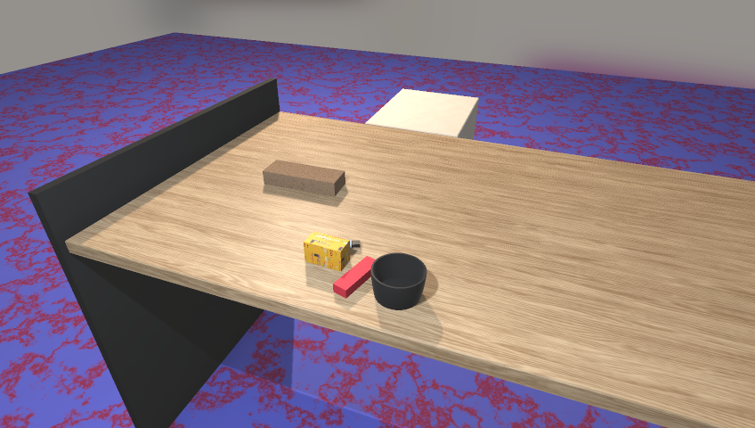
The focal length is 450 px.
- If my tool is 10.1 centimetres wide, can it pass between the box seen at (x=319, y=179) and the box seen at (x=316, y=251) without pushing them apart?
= Yes
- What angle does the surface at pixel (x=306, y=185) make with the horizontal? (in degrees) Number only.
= 90
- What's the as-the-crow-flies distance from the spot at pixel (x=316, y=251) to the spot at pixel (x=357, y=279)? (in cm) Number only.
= 9.3
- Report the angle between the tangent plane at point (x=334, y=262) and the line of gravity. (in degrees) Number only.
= 0
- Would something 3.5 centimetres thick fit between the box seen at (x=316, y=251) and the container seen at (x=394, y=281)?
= Yes
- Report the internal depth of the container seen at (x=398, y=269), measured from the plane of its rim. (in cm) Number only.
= 4.7
